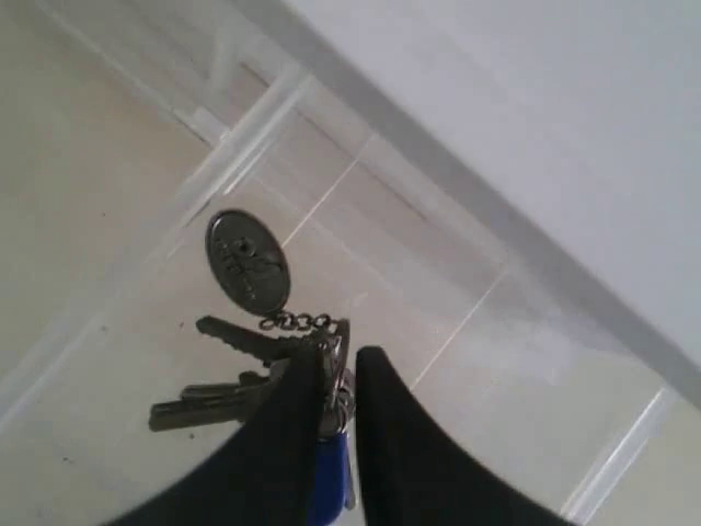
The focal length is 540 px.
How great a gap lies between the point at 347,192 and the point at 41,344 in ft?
0.64

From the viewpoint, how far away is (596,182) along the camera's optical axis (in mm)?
126

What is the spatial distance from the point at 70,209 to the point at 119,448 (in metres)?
0.14

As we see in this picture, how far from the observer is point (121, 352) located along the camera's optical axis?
0.30 meters

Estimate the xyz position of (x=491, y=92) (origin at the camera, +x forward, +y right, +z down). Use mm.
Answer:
(120, 32, -33)

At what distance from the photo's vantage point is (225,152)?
0.33 meters

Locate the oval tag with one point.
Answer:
[248,264]

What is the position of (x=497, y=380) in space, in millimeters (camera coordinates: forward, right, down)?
(370, 102, 96)

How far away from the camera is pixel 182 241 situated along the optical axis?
1.051 feet

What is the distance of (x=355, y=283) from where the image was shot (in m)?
0.35

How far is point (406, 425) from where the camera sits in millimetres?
89

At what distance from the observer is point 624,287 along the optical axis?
0.12 metres

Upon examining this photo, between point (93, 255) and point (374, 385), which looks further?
point (93, 255)

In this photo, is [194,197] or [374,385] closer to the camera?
[374,385]

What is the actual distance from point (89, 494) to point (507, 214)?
286 mm

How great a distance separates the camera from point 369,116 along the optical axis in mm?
123

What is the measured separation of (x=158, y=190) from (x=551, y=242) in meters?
0.25
